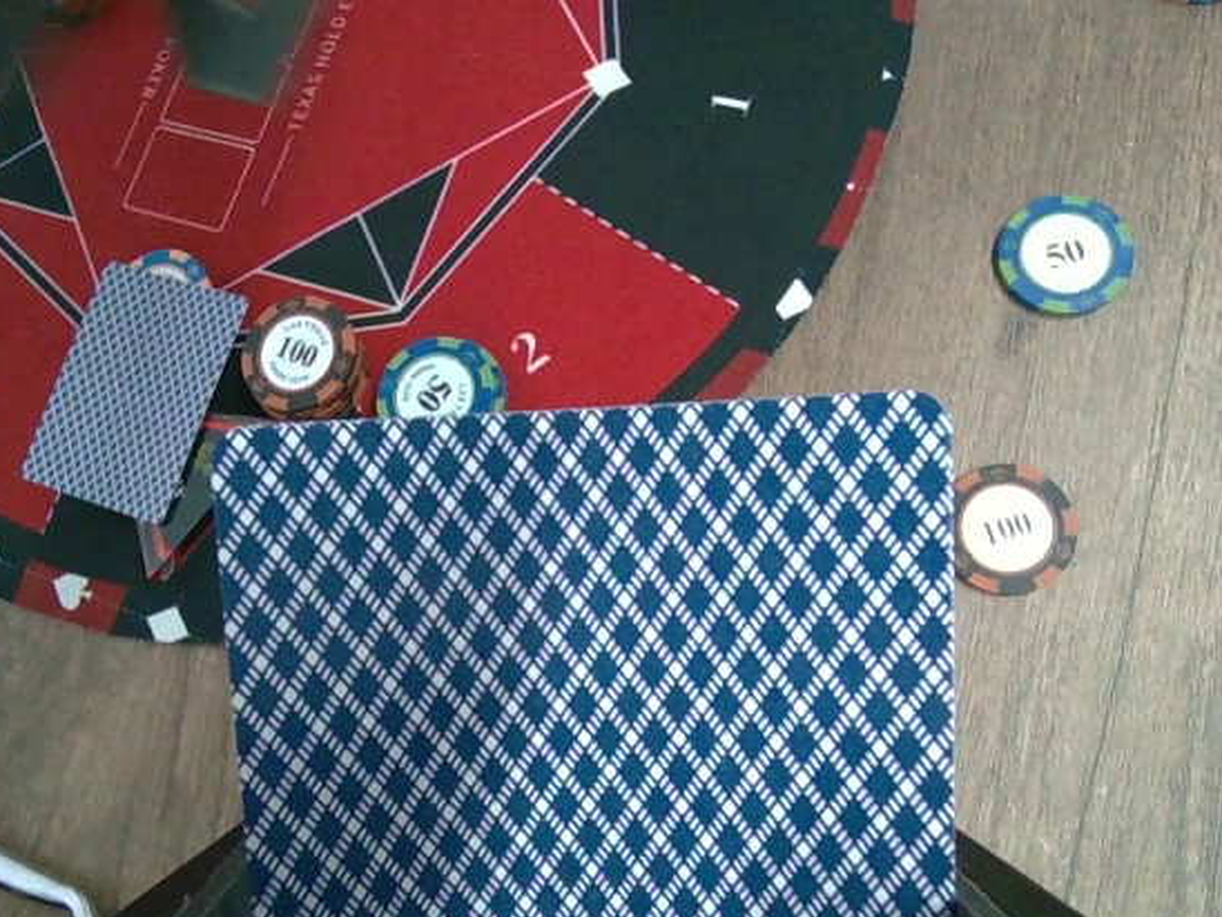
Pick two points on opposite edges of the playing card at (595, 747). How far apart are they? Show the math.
Physical span ≈ 6.0 cm
Edges: (239, 766), (953, 729)
Span in the image = sqrt((953 - 239)^2 + (766 - 729)^2) = 715 px
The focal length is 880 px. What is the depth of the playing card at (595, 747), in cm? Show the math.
Distance = focal length * physical span / span in the image = 880 * 6.0 / 715 = 7.4 cm
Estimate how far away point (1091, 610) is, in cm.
25.7
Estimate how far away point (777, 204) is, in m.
0.290
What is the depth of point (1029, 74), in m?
0.286
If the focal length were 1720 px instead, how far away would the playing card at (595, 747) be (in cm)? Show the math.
Distance = focal length * physical span / span in the image = 1720 * 6.0 / 715 = 14.4 cm
